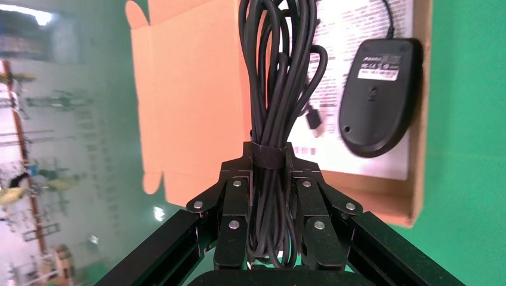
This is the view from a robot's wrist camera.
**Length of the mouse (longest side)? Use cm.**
The longest visible dimension of the mouse is 10.7cm.

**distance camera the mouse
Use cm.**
The mouse is at a depth of 23.2cm.

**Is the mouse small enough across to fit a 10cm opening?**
Yes

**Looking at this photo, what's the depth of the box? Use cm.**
The picture puts the box at a depth of 25.1cm.

